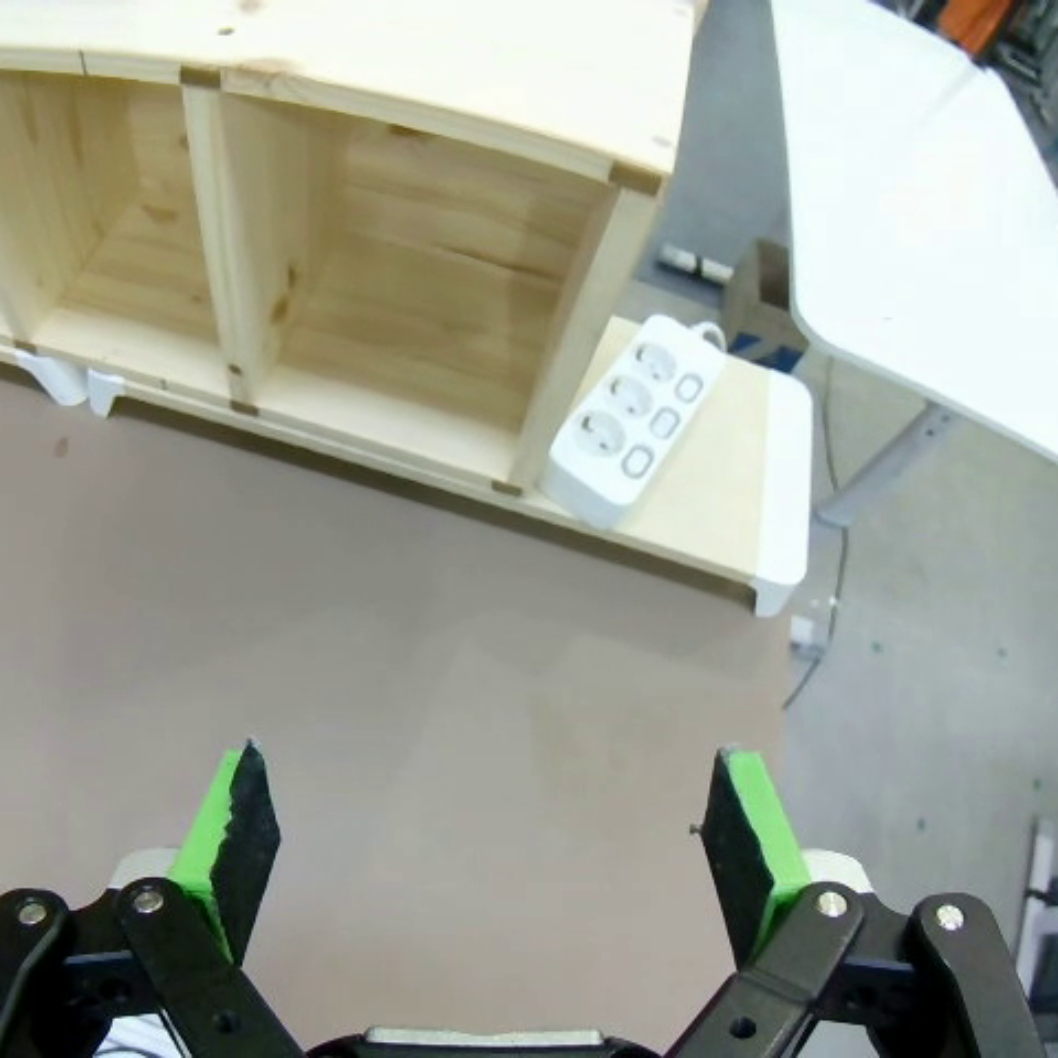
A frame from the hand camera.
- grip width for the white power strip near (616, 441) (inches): 3
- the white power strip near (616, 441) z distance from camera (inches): 21
